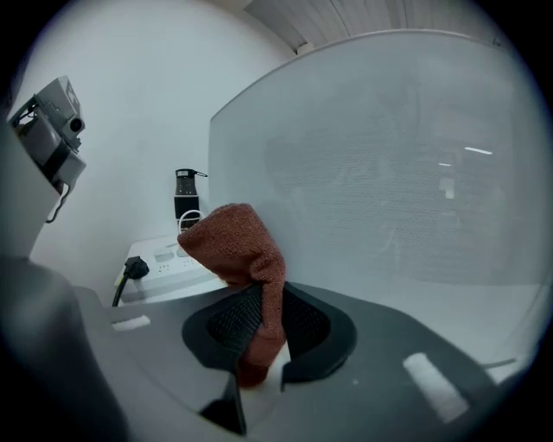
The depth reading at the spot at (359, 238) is 6.5 centimeters.
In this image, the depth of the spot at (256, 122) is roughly 10.4 centimeters.
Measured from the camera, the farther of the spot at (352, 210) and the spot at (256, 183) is the spot at (256, 183).
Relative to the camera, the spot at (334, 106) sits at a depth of 6.2 centimeters.
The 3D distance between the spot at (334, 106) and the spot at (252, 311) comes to 14.7 centimeters.
